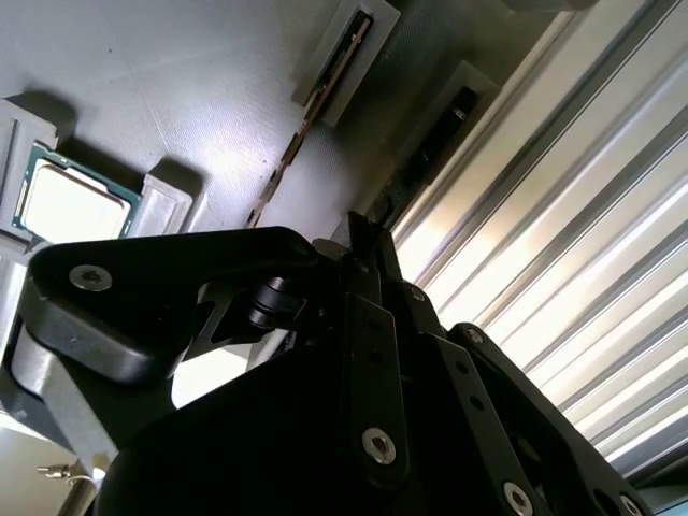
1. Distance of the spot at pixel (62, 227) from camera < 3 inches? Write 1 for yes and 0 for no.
0
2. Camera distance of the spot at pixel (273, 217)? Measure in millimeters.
167 millimeters.
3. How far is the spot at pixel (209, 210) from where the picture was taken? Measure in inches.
6.5 inches.
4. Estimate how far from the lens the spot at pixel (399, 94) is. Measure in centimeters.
14.4 centimeters.
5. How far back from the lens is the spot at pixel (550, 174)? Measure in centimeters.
16.4 centimeters.
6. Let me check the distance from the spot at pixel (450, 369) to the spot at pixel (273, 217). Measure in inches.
4.1 inches.
